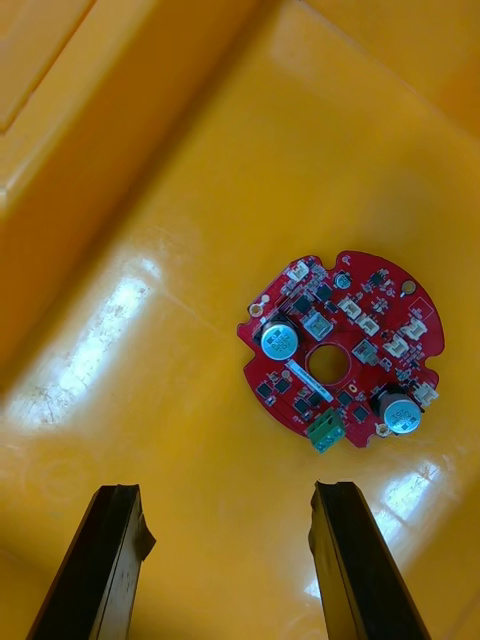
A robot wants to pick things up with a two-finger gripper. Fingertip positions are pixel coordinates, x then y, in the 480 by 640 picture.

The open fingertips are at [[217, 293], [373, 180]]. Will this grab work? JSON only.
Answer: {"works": false, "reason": "slips"}

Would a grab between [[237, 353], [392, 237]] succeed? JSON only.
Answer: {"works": true}

